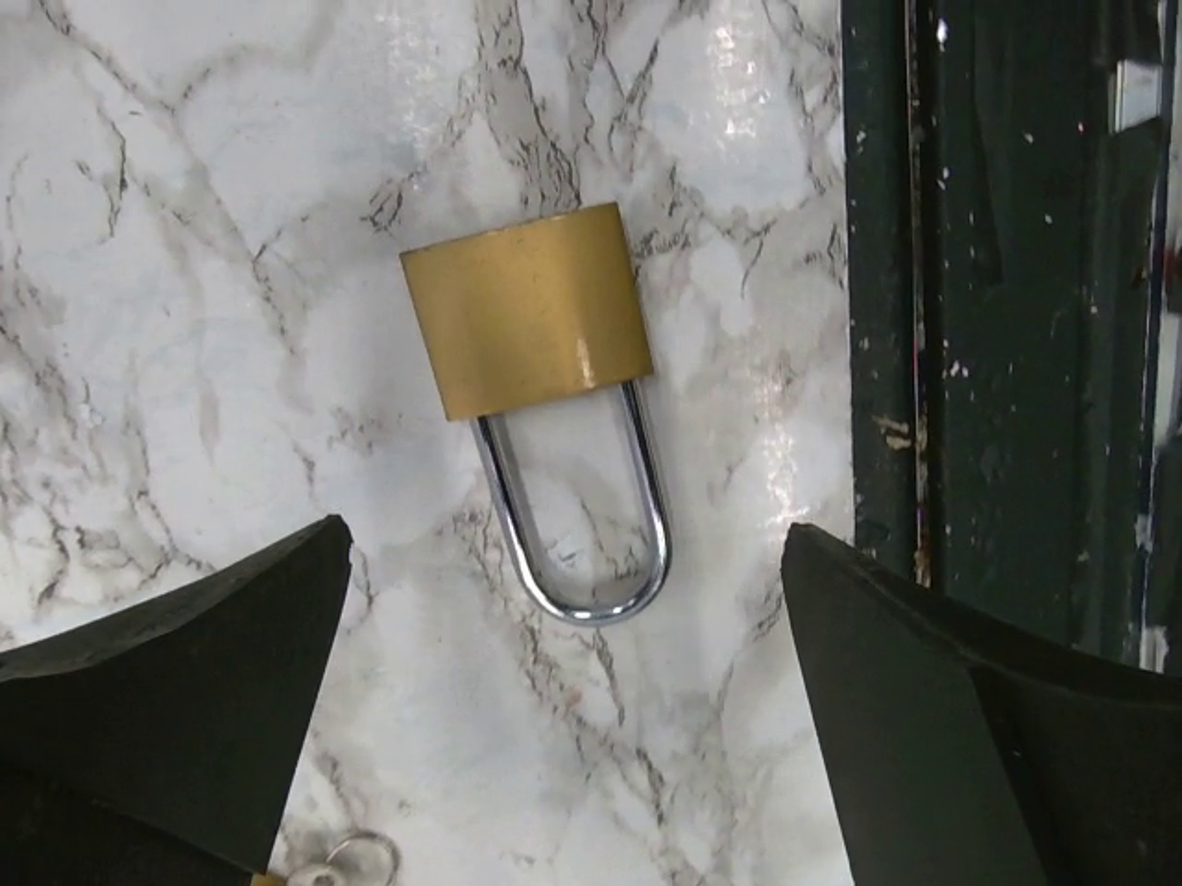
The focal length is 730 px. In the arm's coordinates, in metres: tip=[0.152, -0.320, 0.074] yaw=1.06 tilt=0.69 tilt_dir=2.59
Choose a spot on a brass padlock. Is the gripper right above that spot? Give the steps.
Brass padlock: at (527, 309)
Where the gripper would land: (568, 476)
Offset right in the image ≈ -0.009 m
Offset up in the image ≈ 0.047 m
Image right, in the arm's axes = (cos(yaw), sin(yaw)) = (cos(1.06), sin(1.06)) = (0.489, 0.872)
Image up, in the arm's axes = (-sin(yaw), cos(yaw)) = (-0.872, 0.489)
Move = offset right × image right + offset up × image up = -0.009 × (0.489, 0.872) + 0.047 × (-0.872, 0.489) = (-0.045, 0.015) m
Goal = tip + move = (0.152, -0.320) + (-0.045, 0.015) = (0.107, -0.305) m
Length of the move = √((-0.045)² + 0.015²) = 0.047 m
Lined up (within 0.02 m)? 0.047 ≥ 0.02, so no
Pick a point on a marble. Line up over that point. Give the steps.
Marble: at (224, 167)
Where the gripper would land: (568, 476)
Offset right in the image ≈ -0.089 m
Offset up in the image ≈ 0.085 m
Image right, in the arm's axes = (cos(yaw), sin(yaw)) = (cos(1.06), sin(1.06)) = (0.489, 0.872)
Image up, in the arm's axes = (-sin(yaw), cos(yaw)) = (-0.872, 0.489)
Move = offset right × image right + offset up × image up = -0.089 × (0.489, 0.872) + 0.085 × (-0.872, 0.489) = (-0.118, -0.036) m
Goal = tip + move = (0.152, -0.320) + (-0.118, -0.036) = (0.034, -0.356) m
Length of the move = √((-0.118)² + (-0.036)²) = 0.123 m
Lined up already (within 0.02 m)? 0.123 ≥ 0.02, so no
